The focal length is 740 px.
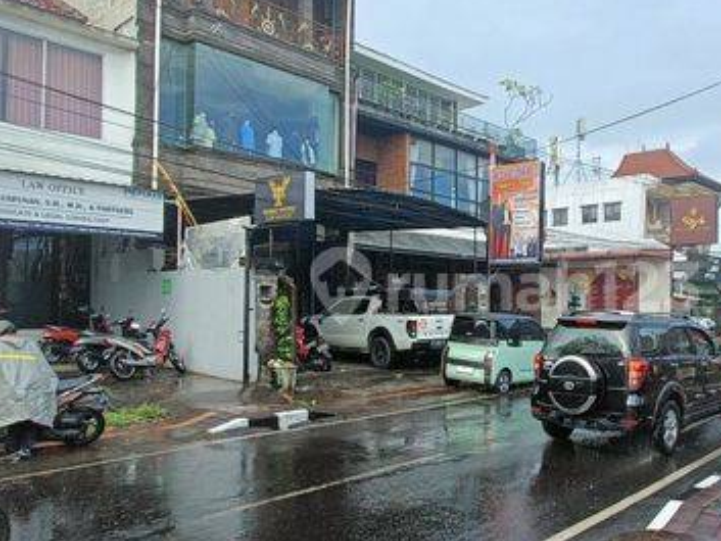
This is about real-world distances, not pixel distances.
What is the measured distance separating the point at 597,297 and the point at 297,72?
20.7 m

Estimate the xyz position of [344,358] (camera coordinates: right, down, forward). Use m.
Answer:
(-0.35, 2.45, 20.90)

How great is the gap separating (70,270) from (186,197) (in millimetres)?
3641

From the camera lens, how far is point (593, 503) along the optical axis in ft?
21.8

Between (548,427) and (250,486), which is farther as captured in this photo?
(548,427)

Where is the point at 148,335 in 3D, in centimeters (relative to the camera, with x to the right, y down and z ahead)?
(-447, 144, 1726)

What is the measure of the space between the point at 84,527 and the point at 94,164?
1334cm

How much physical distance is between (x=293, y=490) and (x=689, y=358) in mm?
5714

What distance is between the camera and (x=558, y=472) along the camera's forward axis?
25.9 feet

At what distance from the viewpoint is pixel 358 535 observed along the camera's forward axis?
234 inches

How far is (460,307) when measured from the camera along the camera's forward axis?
2415cm

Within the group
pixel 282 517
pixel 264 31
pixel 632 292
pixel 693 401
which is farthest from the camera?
pixel 632 292

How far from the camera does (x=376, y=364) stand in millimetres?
19229

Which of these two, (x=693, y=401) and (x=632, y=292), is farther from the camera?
(x=632, y=292)

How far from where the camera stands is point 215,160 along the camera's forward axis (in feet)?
66.0

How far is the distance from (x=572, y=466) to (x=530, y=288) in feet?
91.2

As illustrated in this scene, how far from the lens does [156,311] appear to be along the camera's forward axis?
61.3 feet

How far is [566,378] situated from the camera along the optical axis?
8853 mm

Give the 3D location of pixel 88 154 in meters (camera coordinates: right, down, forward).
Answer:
(-6.05, -2.66, 18.61)

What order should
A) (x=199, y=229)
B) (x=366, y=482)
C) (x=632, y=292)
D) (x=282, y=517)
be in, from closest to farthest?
(x=282, y=517)
(x=366, y=482)
(x=199, y=229)
(x=632, y=292)

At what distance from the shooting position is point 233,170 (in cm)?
2049

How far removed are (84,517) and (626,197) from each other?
35.5m
